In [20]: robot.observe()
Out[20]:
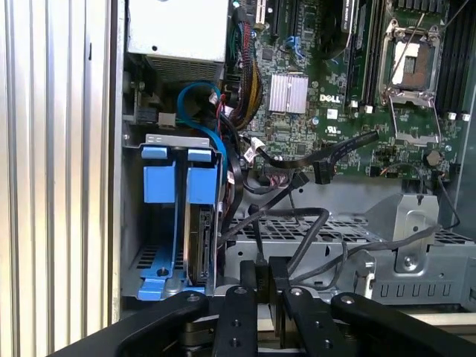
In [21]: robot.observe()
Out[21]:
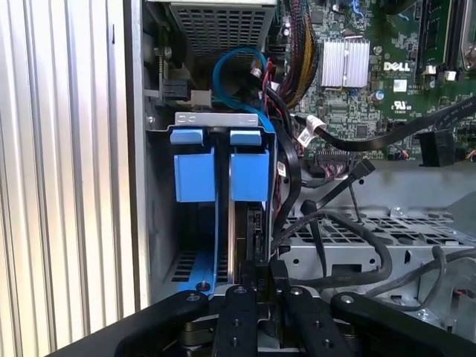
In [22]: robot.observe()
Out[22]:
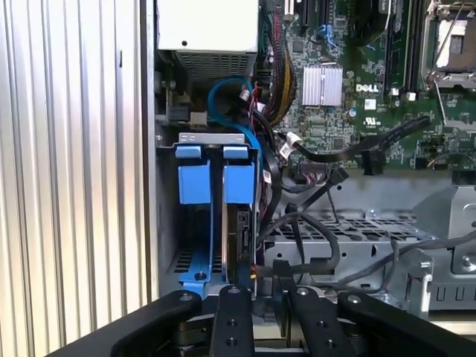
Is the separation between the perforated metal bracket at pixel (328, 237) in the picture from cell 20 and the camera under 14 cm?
no

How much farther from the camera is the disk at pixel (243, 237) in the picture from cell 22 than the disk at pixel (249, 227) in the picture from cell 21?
4.3 cm

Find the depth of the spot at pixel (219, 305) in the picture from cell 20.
11.0 cm

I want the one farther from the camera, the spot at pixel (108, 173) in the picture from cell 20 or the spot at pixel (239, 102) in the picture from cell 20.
the spot at pixel (239, 102) in the picture from cell 20

